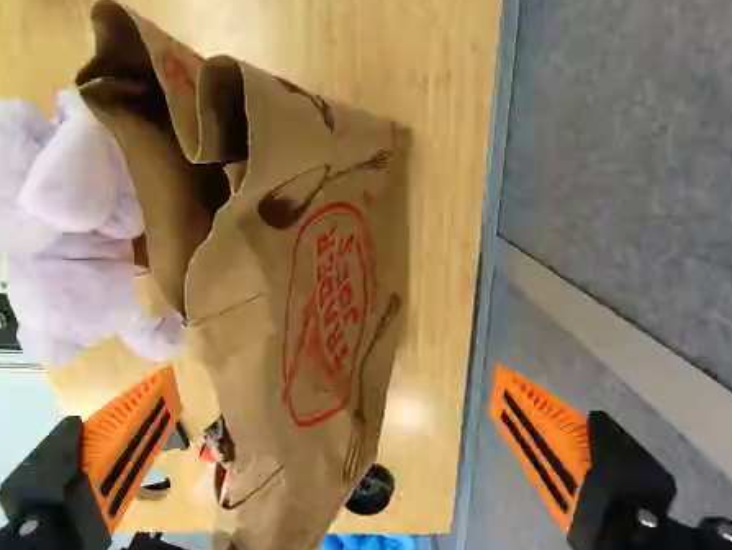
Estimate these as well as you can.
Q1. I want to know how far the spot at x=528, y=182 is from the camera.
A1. Roughly 418 millimetres

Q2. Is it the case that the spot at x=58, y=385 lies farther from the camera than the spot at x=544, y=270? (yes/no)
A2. Yes

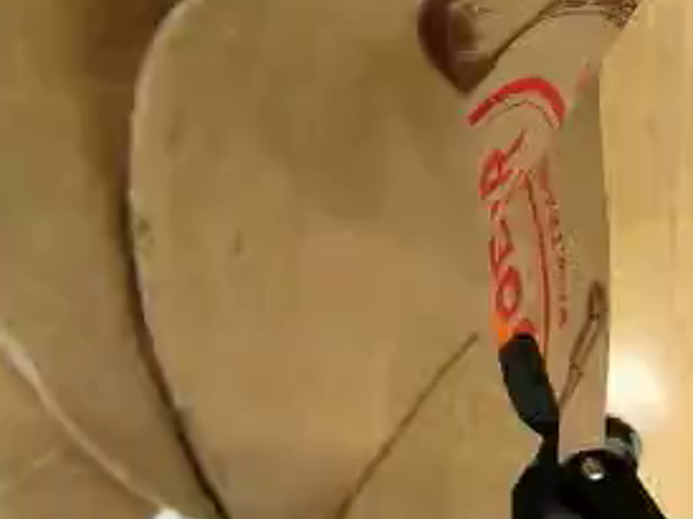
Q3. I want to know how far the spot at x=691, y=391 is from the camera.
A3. Roughly 549 millimetres

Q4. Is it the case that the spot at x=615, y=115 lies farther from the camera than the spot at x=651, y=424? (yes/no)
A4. No

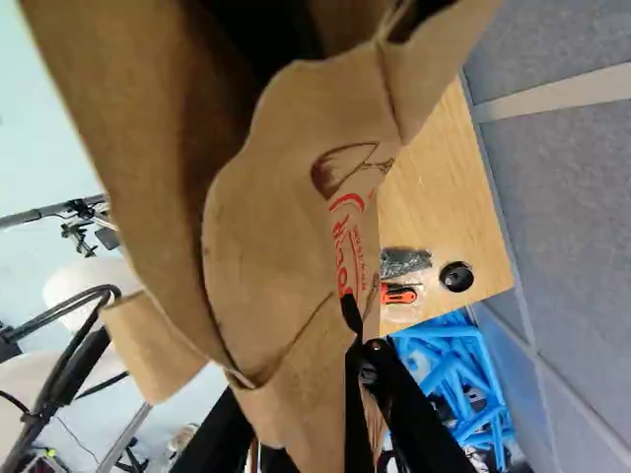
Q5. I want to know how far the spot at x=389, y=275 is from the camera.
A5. Roughly 648 millimetres

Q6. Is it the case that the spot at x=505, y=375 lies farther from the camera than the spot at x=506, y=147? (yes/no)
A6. Yes

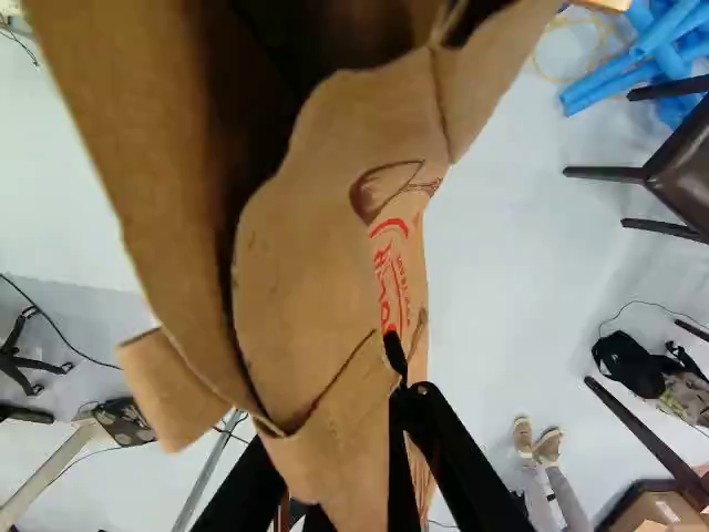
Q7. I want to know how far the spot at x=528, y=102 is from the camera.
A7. Roughly 1029 millimetres

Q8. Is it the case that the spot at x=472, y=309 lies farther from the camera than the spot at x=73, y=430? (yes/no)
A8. No

